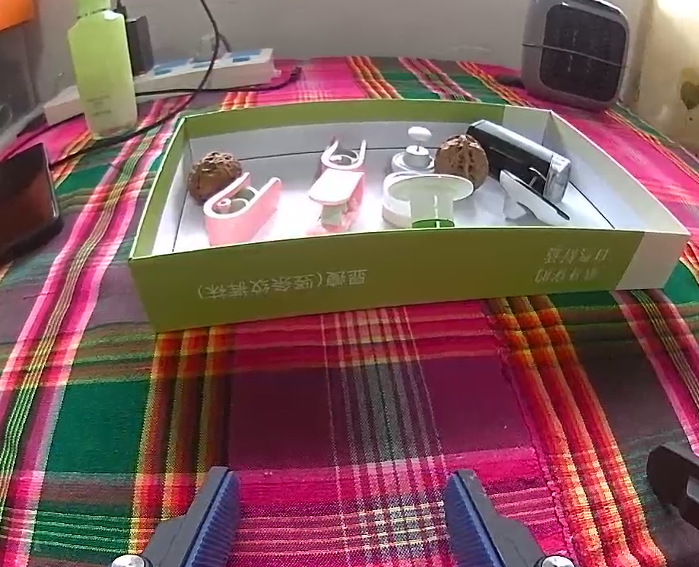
Q1. I want to know how far pixel (308, 166) is from the camera. I need it in inches.
A1. Looks like 10.3 inches.

Q2. Point to the plaid cloth.
A2. (50, 424)

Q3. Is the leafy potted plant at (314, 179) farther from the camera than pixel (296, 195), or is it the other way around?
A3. I can't answer that: there isn't a leafy potted plant in the photo.

Q4. i need the depth for pixel (96, 273)
I need it in inches.
A4. Somewhere near 7.4 inches.

